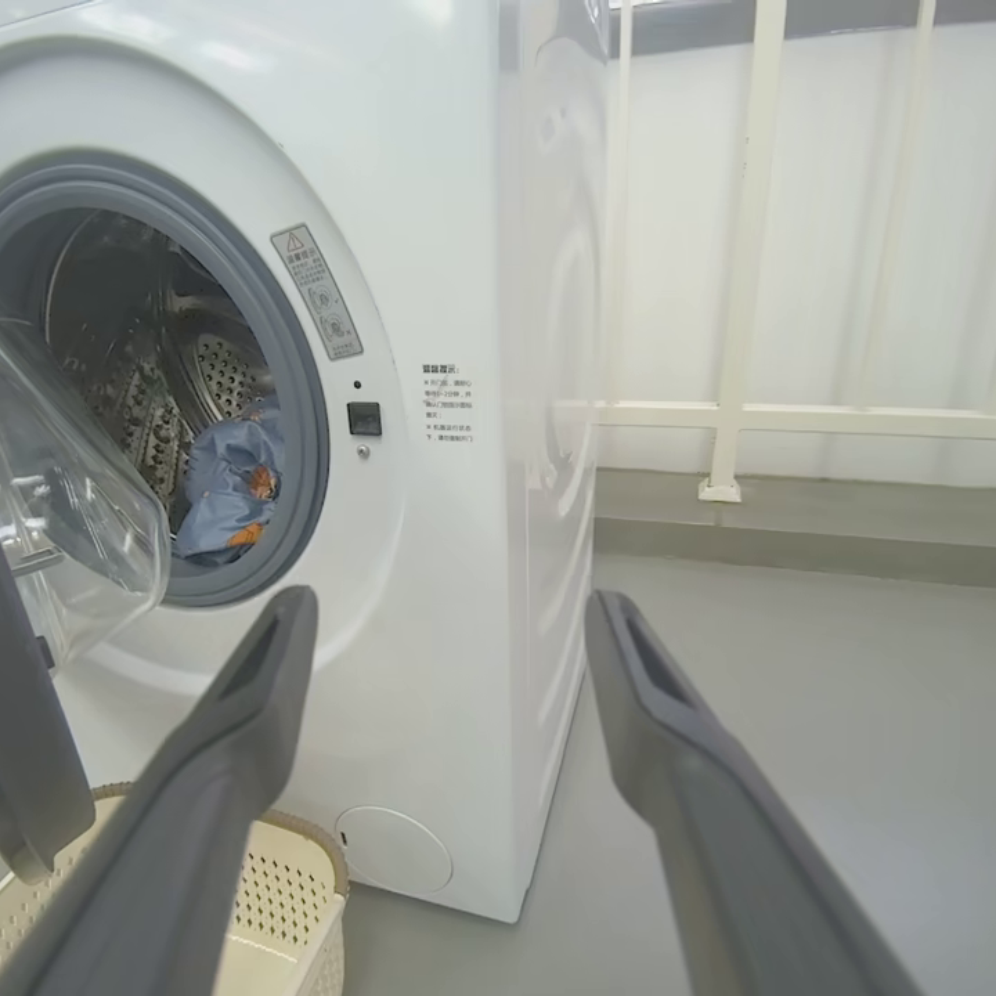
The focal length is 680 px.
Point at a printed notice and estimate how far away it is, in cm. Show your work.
Position in the image: (293, 244)
Edge pixels: (288, 230), (350, 355)
Size in pixels = sqrt((350 - 288)^2 + (355 - 230)^2) = 140 px
Real size: about 8.0 cm
Distance from the camera = focal length * real size / size in pixels = 680 * 8.0 / 140 = 38.9 cm
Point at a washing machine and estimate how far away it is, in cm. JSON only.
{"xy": [256, 191], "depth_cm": 39.8}
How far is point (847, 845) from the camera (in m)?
0.65
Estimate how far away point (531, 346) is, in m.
0.43
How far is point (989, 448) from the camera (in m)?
1.19
